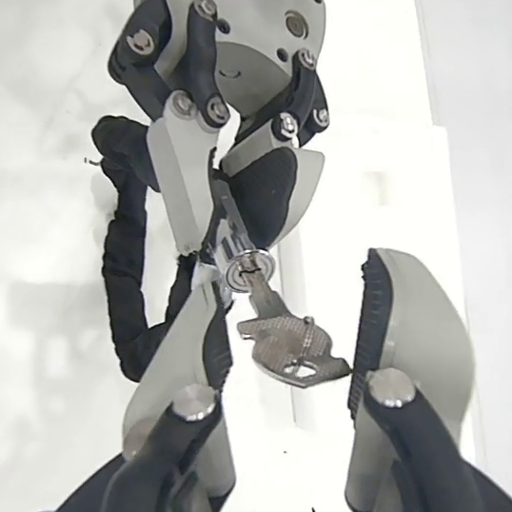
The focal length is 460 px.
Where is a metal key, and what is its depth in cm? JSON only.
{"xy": [290, 344], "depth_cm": 11.5}
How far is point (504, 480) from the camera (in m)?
1.523
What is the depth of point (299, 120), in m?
0.177
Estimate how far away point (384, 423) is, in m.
0.081
